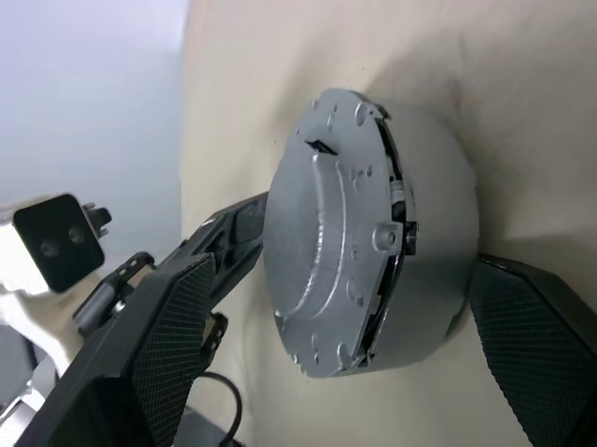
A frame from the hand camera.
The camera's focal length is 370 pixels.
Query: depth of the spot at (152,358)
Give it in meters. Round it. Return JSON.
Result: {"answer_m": 0.06}
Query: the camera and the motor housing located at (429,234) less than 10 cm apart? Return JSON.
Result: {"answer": true}
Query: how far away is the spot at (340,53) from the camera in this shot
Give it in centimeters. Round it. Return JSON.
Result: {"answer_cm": 17}
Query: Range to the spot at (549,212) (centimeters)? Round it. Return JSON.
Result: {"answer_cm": 9}
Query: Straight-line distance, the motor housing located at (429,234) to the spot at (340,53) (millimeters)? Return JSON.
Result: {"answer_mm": 124}
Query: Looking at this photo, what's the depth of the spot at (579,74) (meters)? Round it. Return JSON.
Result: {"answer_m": 0.09}
